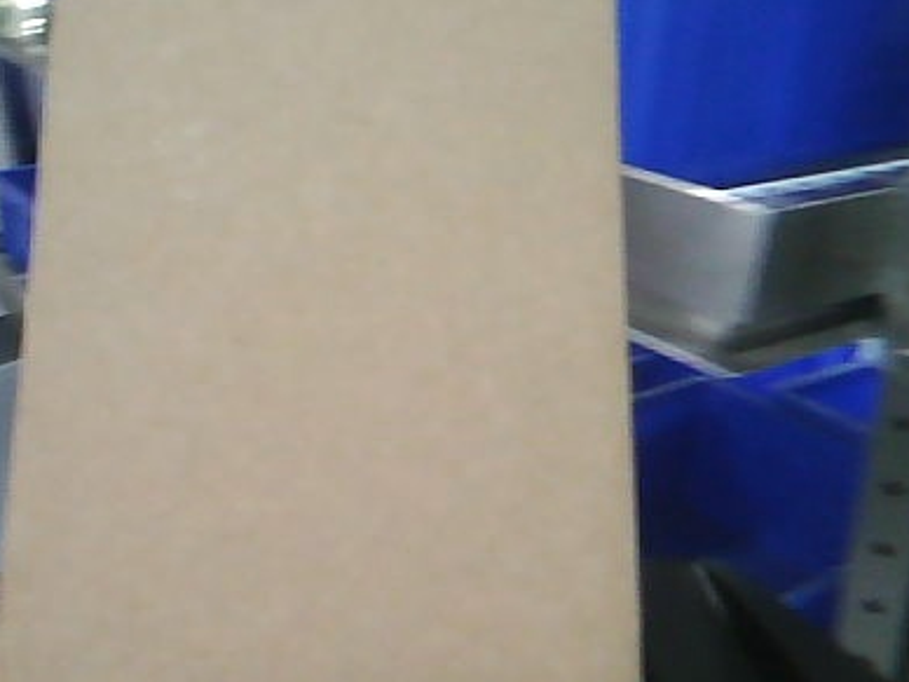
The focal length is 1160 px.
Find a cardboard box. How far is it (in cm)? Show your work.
Location: (322, 392)
Edge pixels: (24, 365), (626, 365)
Size in pixels = 626 − 24 = 602 px
Actual size ≈ 4.4 cm
Distance = focal length × actual size ÷ size in pixels = 1160 × 4.4 ÷ 602 = 8.5 cm
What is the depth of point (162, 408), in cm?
8.4
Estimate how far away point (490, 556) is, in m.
0.081
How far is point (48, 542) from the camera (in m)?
0.082
